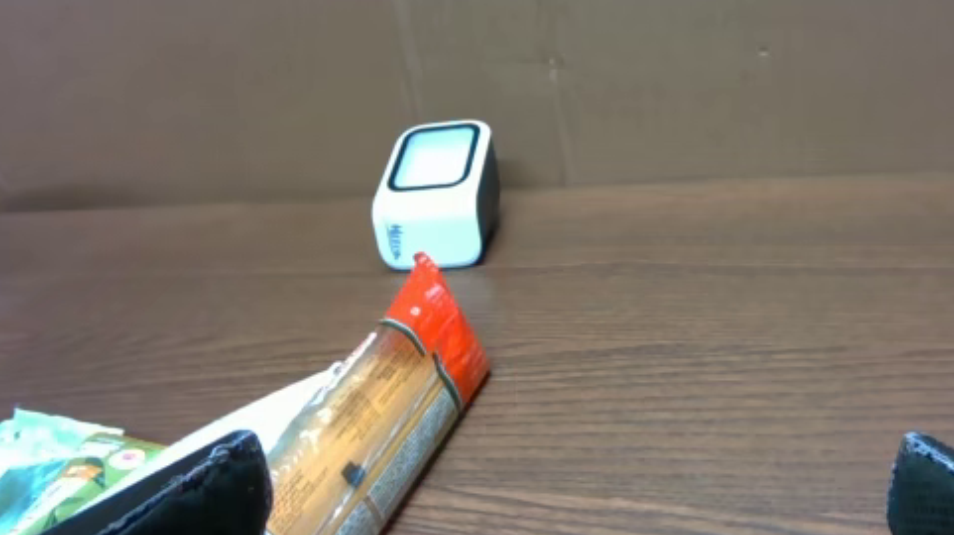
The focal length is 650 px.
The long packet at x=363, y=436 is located 23.9 centimeters from the end effector's fingertips.
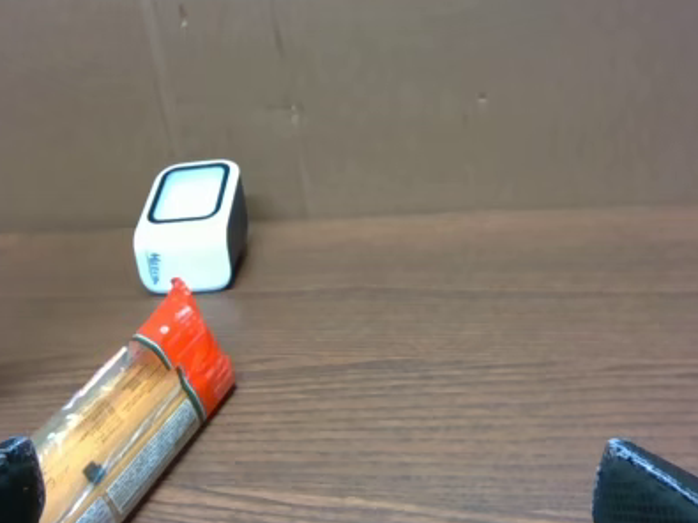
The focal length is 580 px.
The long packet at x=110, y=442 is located 23.6 centimeters from the end effector's fingertips.
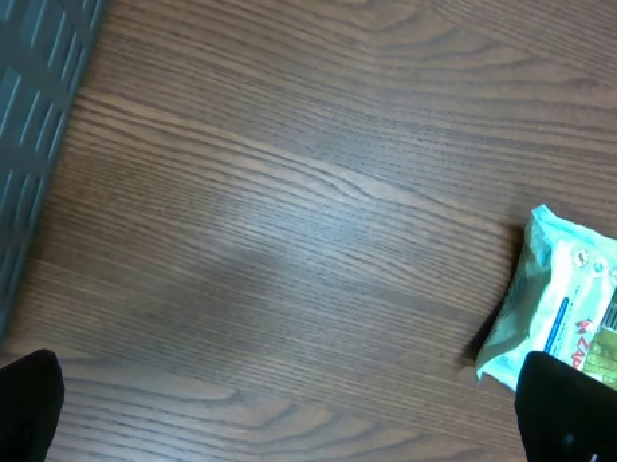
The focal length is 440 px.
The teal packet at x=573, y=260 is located 26.6 centimeters from the end effector's fingertips.
